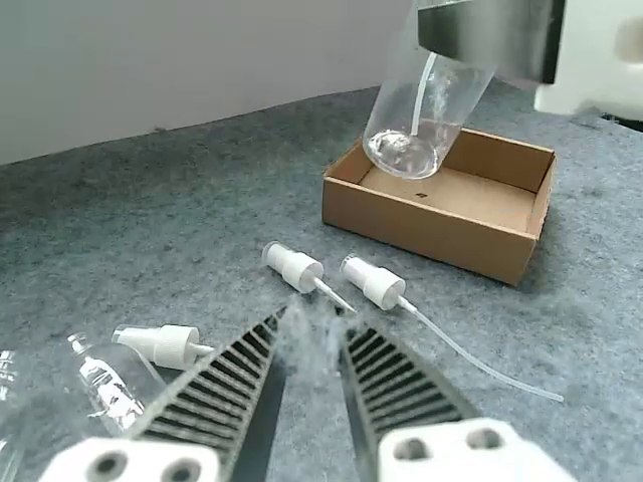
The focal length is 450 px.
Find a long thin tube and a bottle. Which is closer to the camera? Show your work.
Long thin tube: at (403, 301), depth: about 28.4 cm
Bottle: at (429, 92), depth: about 17.8 cm
Comparison: 17.8 < 28.4
Answer: bottle
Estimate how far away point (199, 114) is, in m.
0.489
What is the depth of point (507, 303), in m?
0.298
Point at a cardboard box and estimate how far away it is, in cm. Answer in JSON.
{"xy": [507, 185], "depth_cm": 41.9}
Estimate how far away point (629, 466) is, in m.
0.214
